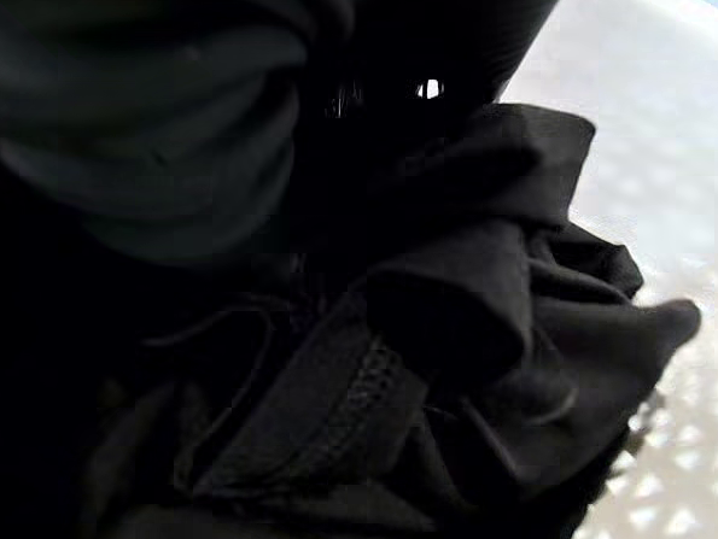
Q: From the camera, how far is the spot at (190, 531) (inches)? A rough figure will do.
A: 3 in or so.
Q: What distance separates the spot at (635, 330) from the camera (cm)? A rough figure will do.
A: Roughly 11 cm.
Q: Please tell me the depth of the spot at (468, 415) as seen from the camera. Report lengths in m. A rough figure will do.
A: The camera is 0.09 m from the spot at (468, 415).
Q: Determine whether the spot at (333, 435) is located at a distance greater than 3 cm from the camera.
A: yes
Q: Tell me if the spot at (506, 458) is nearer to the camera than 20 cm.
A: yes
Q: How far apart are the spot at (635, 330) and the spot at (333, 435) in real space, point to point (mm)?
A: Approximately 94 mm.
